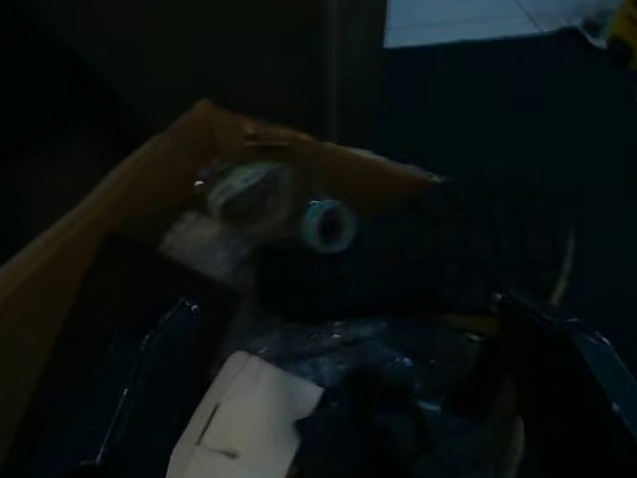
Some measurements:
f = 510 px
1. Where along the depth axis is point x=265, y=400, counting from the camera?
I'd say 27.5 centimetres.
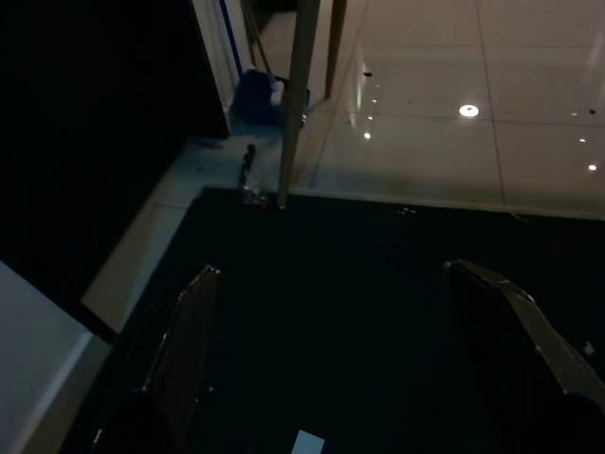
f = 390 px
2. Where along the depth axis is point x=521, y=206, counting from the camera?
I'd say 106.5 centimetres.
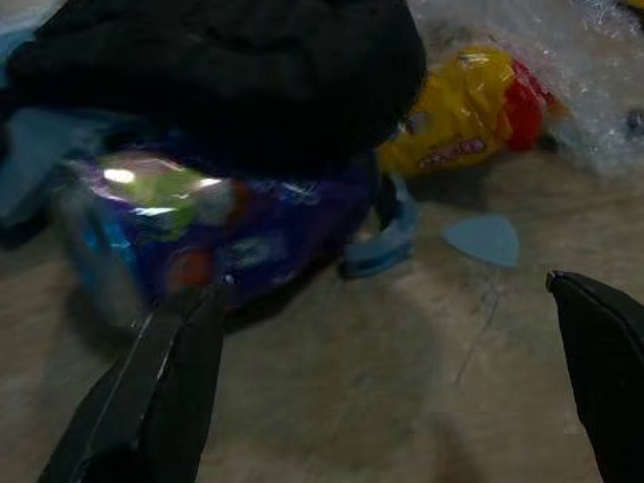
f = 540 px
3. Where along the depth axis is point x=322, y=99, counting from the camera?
I'd say 15.0 centimetres.
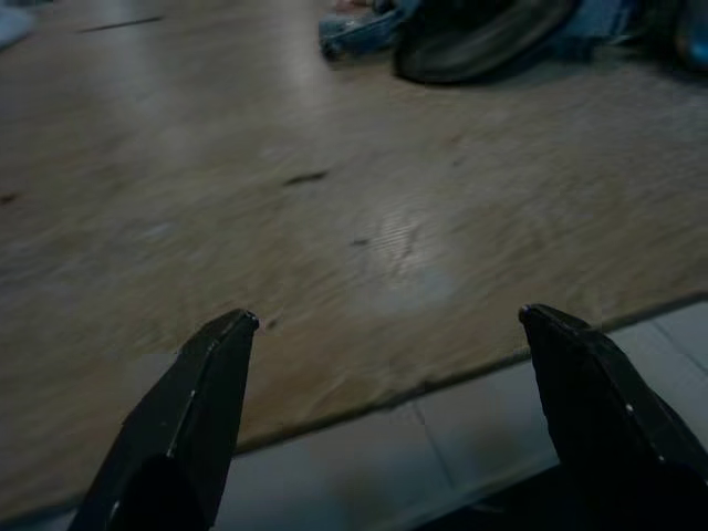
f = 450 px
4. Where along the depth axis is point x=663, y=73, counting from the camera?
I'd say 26.6 centimetres.
